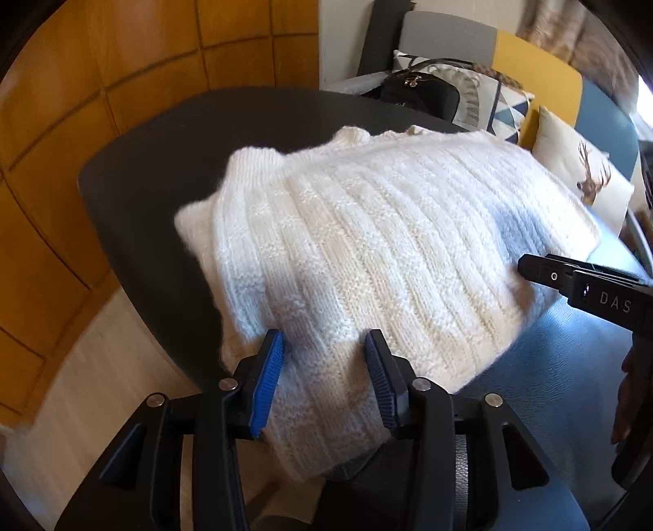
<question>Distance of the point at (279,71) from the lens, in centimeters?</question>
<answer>80.7 cm</answer>
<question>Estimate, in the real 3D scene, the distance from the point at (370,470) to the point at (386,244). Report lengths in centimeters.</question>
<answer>13.2 cm</answer>
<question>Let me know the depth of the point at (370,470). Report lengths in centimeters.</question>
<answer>11.6 cm</answer>
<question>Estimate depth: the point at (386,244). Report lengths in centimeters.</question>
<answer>13.4 cm</answer>
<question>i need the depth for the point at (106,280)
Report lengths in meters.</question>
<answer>0.694 m</answer>
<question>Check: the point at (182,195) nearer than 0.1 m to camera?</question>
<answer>no</answer>
